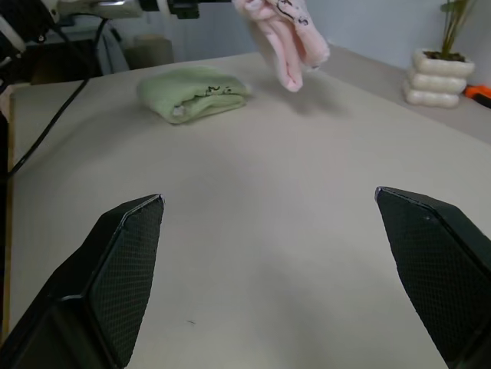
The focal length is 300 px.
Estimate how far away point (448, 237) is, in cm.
6.7
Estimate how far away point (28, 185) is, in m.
0.346
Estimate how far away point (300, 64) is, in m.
0.441
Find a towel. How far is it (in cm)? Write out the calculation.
Position in the image: (186, 94)
Edges: (146, 105), (238, 80)
Size in pixels = √((238 − 146)² + (105 − 80)²) = 95 px
Actual size ≈ 16.2 cm
Depth = focal length × actual size ÷ size in pixels = 300 × 16.2 ÷ 95 = 51.2 cm
